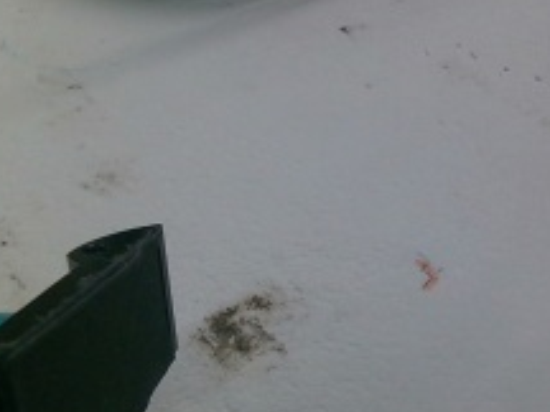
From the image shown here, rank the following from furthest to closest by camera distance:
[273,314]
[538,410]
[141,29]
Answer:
[141,29] → [273,314] → [538,410]

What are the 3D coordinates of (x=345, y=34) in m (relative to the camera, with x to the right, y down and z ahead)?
(0.033, -0.079, 0.254)

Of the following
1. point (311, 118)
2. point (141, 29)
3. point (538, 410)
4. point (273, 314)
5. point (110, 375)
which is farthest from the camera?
point (141, 29)

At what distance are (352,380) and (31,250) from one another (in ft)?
0.333

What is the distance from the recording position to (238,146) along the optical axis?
204 mm

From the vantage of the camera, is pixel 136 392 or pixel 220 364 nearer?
pixel 136 392

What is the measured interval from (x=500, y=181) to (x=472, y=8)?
12.6 centimetres

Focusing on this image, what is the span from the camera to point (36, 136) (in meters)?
0.212

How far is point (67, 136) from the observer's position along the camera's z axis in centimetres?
21.2

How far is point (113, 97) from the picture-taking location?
225 millimetres

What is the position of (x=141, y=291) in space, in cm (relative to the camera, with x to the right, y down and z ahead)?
(-2.0, 1.3, 8.9)

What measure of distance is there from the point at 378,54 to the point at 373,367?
0.149m

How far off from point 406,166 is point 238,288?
0.246ft

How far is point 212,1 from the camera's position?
275 millimetres

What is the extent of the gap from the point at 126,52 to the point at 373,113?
10.8 centimetres

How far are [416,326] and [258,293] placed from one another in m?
0.046

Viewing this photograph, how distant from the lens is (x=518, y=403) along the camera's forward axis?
5.20 inches

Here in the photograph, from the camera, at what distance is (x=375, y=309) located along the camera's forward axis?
15.4 centimetres

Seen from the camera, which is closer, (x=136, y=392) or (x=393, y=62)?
(x=136, y=392)

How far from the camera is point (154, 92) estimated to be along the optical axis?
0.746 feet

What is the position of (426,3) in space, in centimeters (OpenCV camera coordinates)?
(7.7, -10.3, 27.4)

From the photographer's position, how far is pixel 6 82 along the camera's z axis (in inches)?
9.24

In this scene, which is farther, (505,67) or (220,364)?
(505,67)
